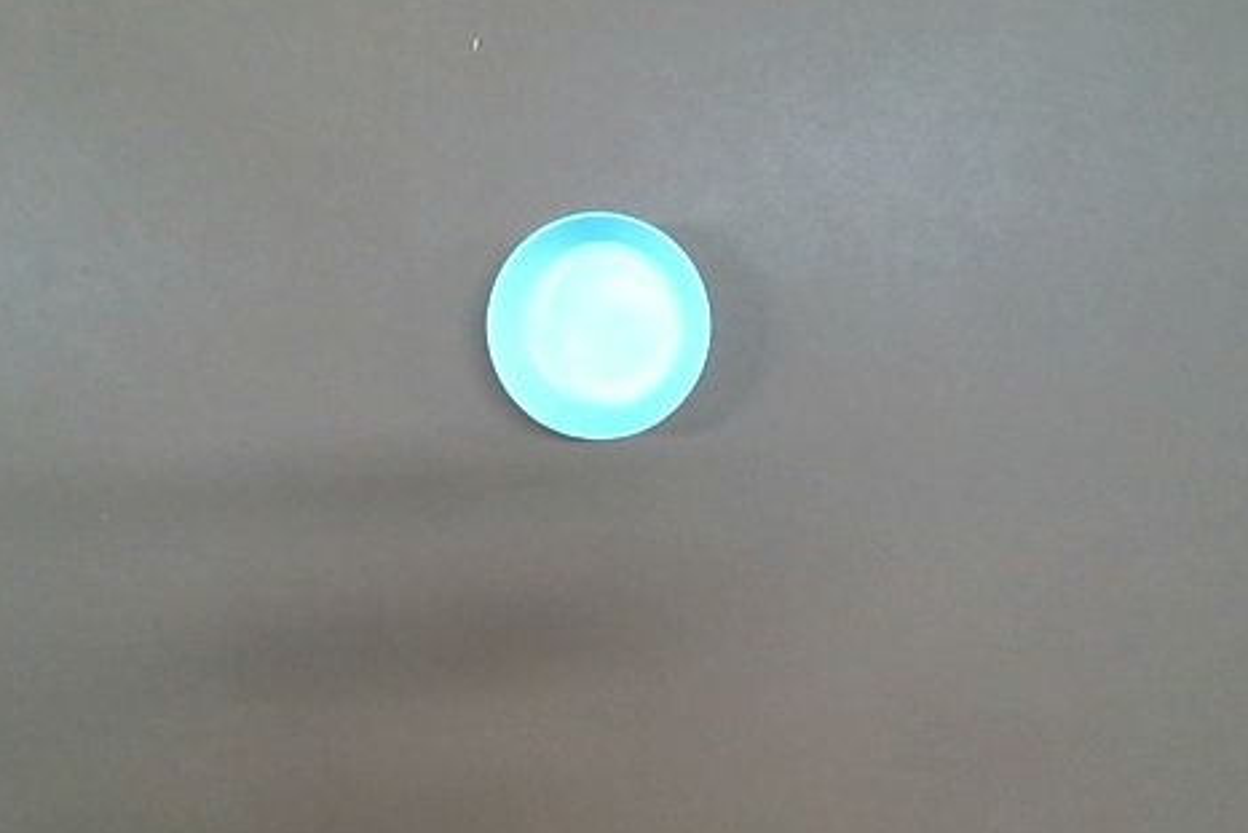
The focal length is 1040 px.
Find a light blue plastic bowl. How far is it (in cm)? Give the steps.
Location: (598, 301)
Edge pixels: (598, 212), (598, 437)
Apparent size = 437 - 212 = 225 px
Real size: about 12.2 cm
Depth = focal length * real size / apparent size = 1040 * 12.2 / 225 = 56.4 cm
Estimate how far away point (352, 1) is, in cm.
56.8
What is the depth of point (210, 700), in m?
0.65
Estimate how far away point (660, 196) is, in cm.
57.8
